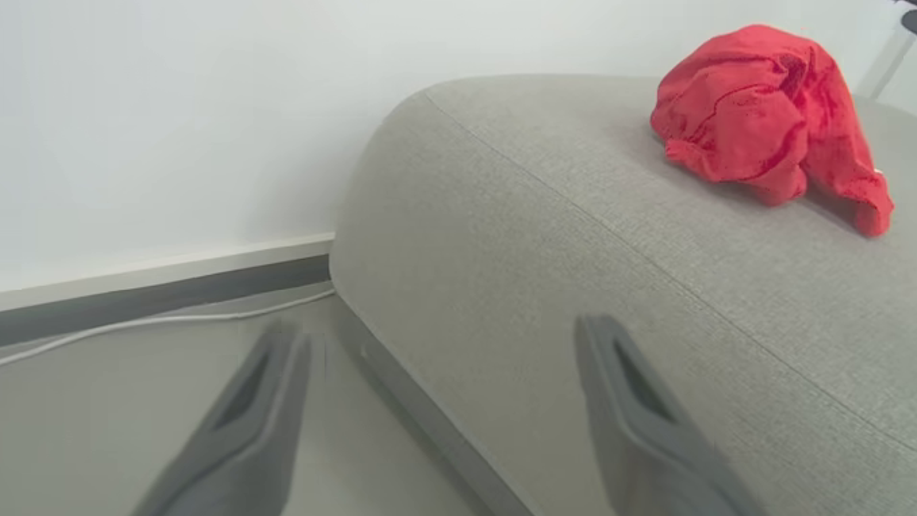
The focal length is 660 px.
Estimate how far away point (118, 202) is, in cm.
63.0
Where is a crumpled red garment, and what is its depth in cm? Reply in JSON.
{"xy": [760, 109], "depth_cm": 44.7}
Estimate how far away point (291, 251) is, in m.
0.80
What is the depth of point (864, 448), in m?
0.35
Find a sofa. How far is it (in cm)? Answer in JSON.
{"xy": [874, 340], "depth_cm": 39.1}
